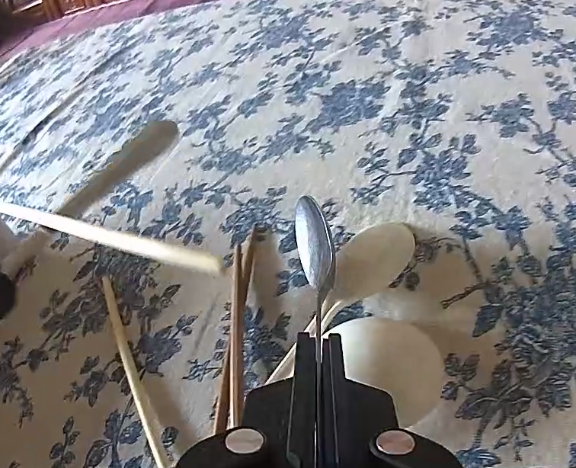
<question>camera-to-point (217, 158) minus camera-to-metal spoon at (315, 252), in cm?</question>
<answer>15.7 centimeters</answer>
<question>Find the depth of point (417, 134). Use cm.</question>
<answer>28.4 centimeters</answer>
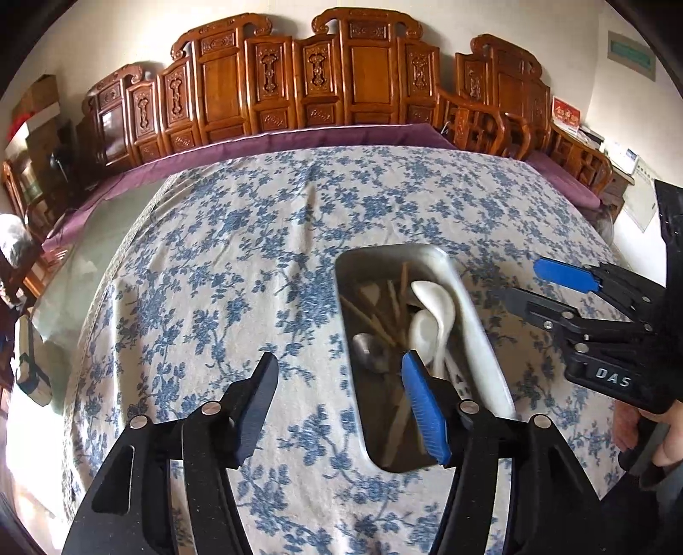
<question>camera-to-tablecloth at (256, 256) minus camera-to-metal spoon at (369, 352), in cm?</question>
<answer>11.6 centimeters</answer>
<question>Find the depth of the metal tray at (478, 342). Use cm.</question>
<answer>20.7 centimeters</answer>
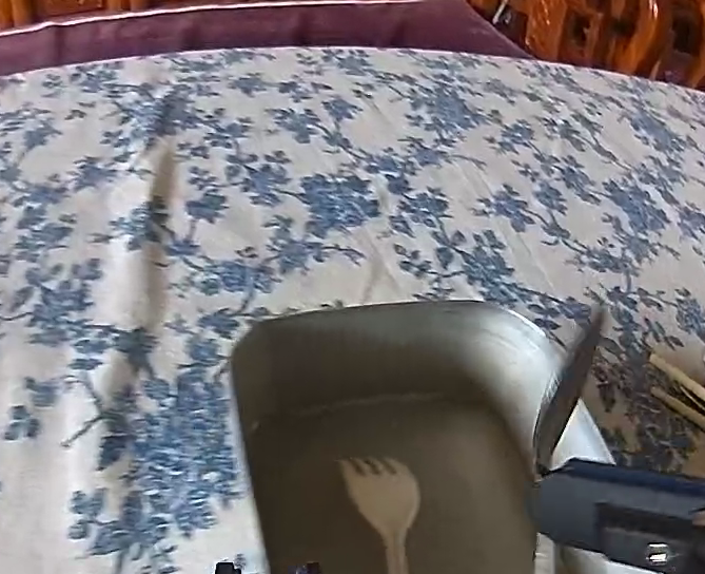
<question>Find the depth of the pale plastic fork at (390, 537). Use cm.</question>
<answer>22.7 centimeters</answer>
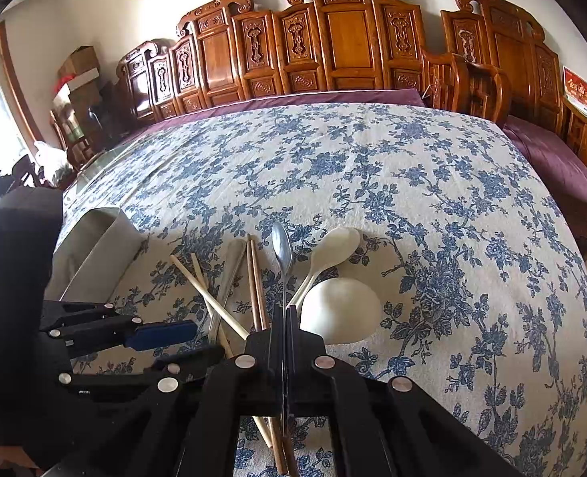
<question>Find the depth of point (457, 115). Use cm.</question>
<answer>40.2 centimeters</answer>
